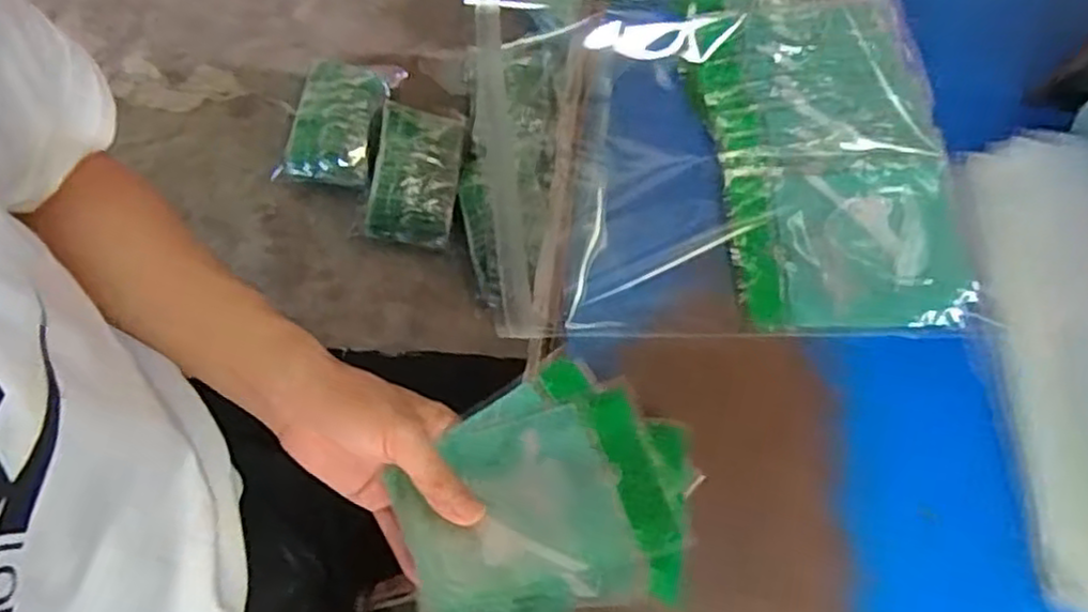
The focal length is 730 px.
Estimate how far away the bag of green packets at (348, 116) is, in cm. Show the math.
Opposite edges: (361, 64), (319, 184)
Real span ≈ 24.5 cm
Span in the image = √((361 − 319)² + (184 − 64)²) = 127 px
Depth = focal length × real span ÷ span in the image = 730 × 24.5 ÷ 127 = 140.8 cm
